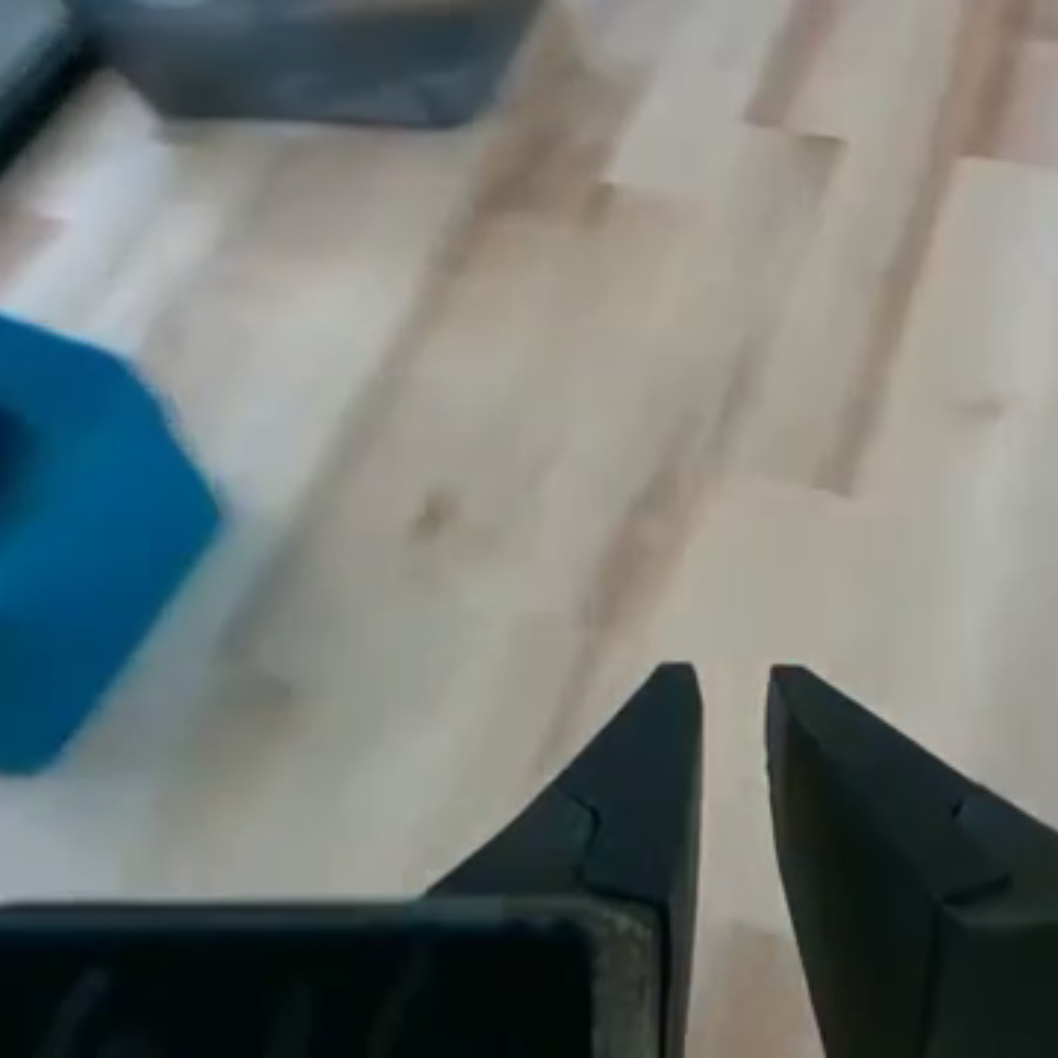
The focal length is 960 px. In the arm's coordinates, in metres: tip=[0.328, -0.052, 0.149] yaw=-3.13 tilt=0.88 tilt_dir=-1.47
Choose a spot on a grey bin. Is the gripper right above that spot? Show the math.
Grey bin: pixel (274, 60)
Going straight down, the gripper lands at: (753, 919)
Offset right in the picture ≈ -0.184 m
Offset up in the picture ≈ 0.341 m
Picture right, in the arm's axes = (cos(yaw), sin(yaw)) = (cos(-3.13), sin(-3.13)) = (-1.000, -0.012)
Picture up, in the arm's axes = (-sin(yaw), cos(yaw)) = (0.012, -1.000)
Move = offset right * picture right + offset up * picture up = -0.184 * (-1.000, -0.012) + 0.341 * (0.012, -1.000) = (0.188, -0.339) m
New position = tip + move = (0.328, -0.052) + (0.188, -0.339) = (0.516, -0.391) m
Length of the move = sqrt(0.188^2 + (-0.339)^2) = 0.388 m
Lined up (within 0.02 m)? 0.388 >= 0.02, so no
